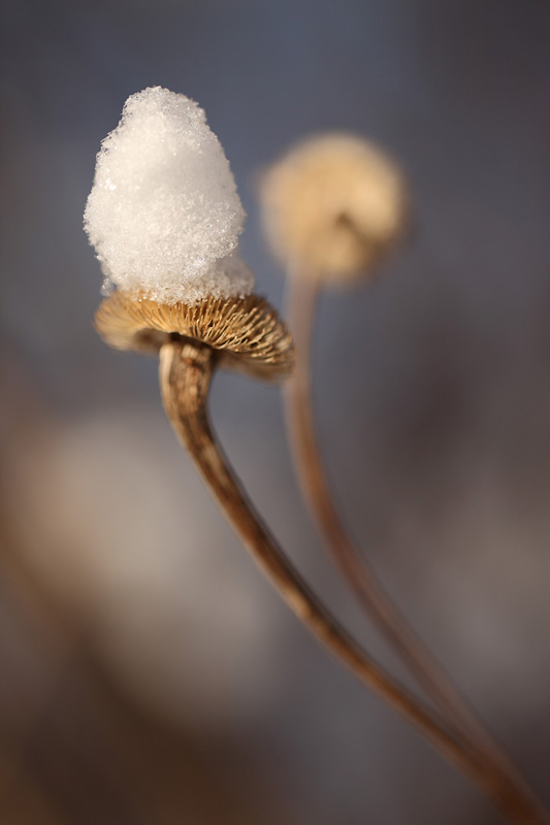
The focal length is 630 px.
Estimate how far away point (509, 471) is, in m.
0.07
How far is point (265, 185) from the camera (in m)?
0.05
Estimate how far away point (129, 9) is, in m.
0.05
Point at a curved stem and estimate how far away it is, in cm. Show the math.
Location: (348, 548)
Edges: (290, 279), (525, 795)
Apparent span = sqrt((525 - 290)**2 + (795 - 279)**2) = 567 px
Real span ~ 4.7 cm
Distance from the camera = focal length * real span / apparent span = 630 * 4.7 / 567 = 5.2 cm
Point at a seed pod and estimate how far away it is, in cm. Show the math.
Location: (333, 207)
Edges: (286, 266), (379, 150)
Apparent span = sqrt((379 - 286)**2 + (266 - 150)**2) = 149 px
Real span ~ 1.2 cm
Distance from the camera = focal length * real span / apparent span = 630 * 1.2 / 149 = 5.1 cm
